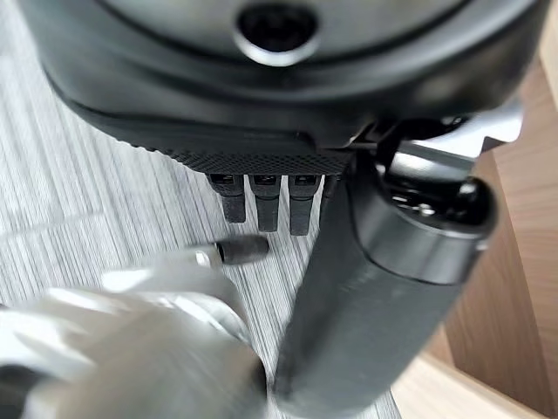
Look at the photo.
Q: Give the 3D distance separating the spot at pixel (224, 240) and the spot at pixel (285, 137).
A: Approximately 52.4 cm
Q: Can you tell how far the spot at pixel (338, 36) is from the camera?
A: Approximately 4.0 cm
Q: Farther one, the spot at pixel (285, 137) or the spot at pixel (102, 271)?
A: The spot at pixel (102, 271)
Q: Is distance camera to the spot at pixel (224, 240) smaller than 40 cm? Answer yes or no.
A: No
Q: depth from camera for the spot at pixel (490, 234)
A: Approximately 5.5 cm
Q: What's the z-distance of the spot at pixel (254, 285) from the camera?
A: Approximately 58.7 cm
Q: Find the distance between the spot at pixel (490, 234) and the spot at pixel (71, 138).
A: Approximately 70.6 cm
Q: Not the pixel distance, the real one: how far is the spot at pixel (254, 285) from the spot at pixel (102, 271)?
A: Approximately 31.0 cm
